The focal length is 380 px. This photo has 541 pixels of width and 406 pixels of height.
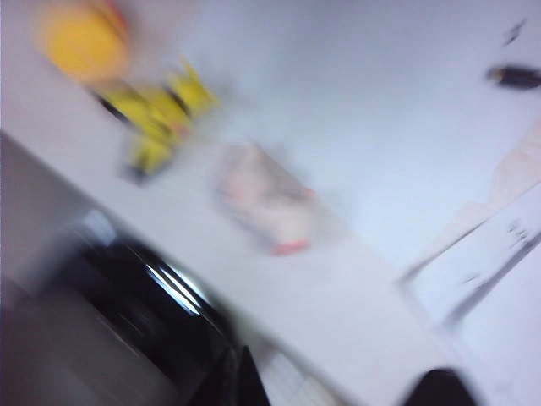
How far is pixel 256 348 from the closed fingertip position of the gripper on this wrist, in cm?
14.4

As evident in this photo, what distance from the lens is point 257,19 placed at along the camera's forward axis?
25.4 centimetres

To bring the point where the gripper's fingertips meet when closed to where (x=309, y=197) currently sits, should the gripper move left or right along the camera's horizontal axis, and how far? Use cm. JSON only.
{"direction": "right", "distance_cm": 3.0}

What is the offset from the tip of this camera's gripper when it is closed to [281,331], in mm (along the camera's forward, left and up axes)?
(130, -12, -39)

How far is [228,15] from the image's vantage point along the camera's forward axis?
0.256 m

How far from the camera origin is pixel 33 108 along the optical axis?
0.831 feet

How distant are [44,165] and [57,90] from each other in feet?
0.168

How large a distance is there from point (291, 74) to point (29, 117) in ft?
0.568

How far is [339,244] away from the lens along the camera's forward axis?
9.07 inches

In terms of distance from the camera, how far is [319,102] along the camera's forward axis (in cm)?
24.3

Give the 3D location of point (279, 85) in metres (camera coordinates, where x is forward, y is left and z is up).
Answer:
(0.247, -0.003, 0.075)

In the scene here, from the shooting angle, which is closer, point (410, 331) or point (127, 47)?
point (410, 331)

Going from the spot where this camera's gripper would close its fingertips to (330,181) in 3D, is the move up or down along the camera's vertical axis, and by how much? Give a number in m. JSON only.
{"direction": "up", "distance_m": 0.050}

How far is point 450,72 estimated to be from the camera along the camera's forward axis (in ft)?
0.791

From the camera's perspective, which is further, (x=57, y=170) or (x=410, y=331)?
(x=57, y=170)

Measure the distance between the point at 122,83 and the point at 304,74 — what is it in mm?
119

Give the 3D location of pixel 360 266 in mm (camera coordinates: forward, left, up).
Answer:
(228, -51, -38)

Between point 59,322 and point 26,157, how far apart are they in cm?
10.8

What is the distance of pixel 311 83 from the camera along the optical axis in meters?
0.245

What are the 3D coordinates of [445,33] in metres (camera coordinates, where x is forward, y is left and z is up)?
(0.245, -0.108, 0.107)

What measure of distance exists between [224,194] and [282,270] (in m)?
0.058

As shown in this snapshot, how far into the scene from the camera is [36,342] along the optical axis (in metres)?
0.235

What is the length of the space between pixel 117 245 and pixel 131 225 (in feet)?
0.051

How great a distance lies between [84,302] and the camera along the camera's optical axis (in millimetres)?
234
